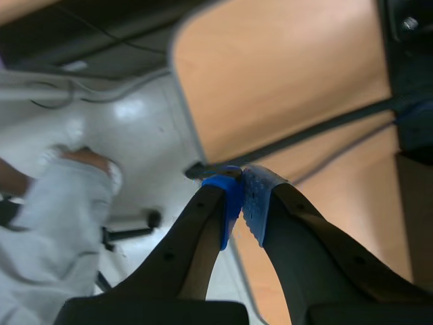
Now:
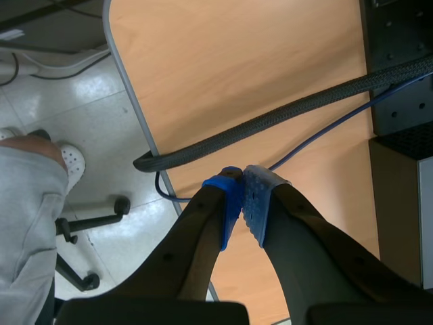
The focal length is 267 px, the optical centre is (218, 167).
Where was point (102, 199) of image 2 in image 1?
[135, 212]
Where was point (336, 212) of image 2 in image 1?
[363, 219]
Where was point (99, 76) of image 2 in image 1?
[140, 99]
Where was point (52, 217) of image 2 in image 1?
[99, 223]
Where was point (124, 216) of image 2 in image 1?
[155, 229]
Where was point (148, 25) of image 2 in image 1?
[205, 58]
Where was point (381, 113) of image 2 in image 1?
[405, 130]
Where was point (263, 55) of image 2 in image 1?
[299, 81]
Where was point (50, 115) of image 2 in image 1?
[94, 134]
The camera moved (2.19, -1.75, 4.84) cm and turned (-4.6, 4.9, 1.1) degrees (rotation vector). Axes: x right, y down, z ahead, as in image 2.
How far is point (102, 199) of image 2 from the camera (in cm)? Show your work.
In image 1: (135, 212)
Lens distortion: small
Corrected for the turn = (135, 212) rotated by (4.6, -4.9, -1.1) degrees = (111, 193)
Parallax in x = 111 - 102 = 9 px, too small to triangulate
Estimated depth ≈ 108.3 cm
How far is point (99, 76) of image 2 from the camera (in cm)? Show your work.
In image 1: (140, 99)
Lens distortion: small
Corrected for the turn = (140, 99) rotated by (4.6, -4.9, -1.1) degrees = (111, 75)
Parallax in x = 111 - 99 = 12 px
Pixels from centre = 111 - 218 = -107 px
Depth = (focal length · move right - pixels from centre · move ahead) / parallax = (267 · 2.19 - (-107) · 4.84) / 12 = (584.73 - (-517.88)) / 12 = 1102.61 / 12 = 91.9 cm
